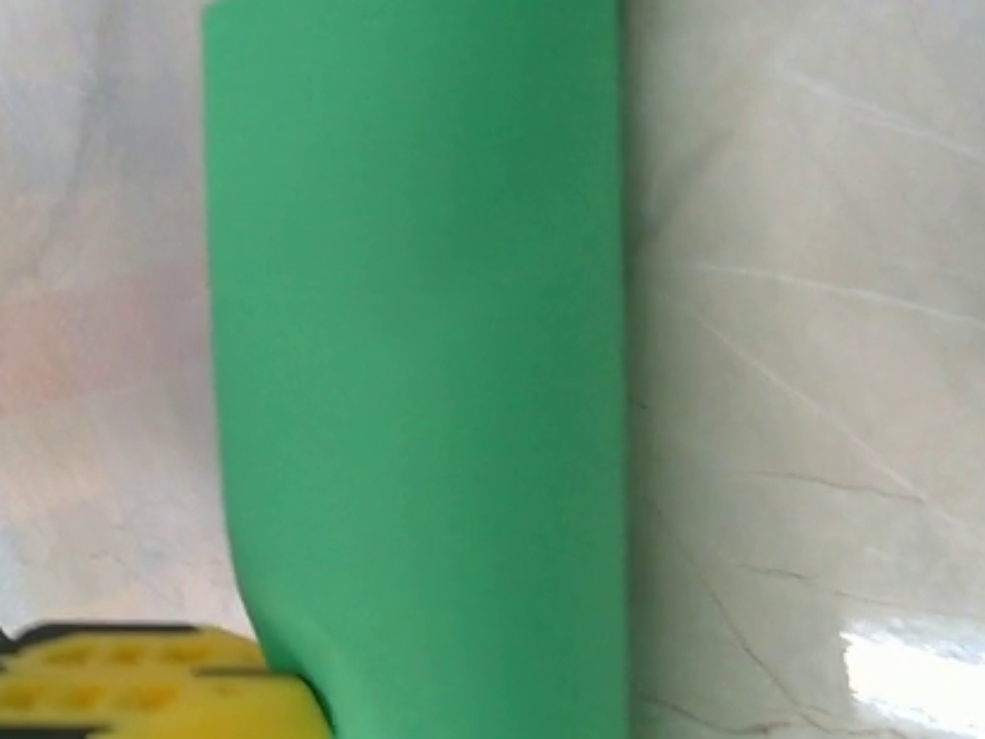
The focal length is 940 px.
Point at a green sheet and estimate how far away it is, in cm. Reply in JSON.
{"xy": [414, 92], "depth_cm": 13.3}
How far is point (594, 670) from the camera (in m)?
0.158
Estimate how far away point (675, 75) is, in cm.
14.0
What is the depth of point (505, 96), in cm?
13.2
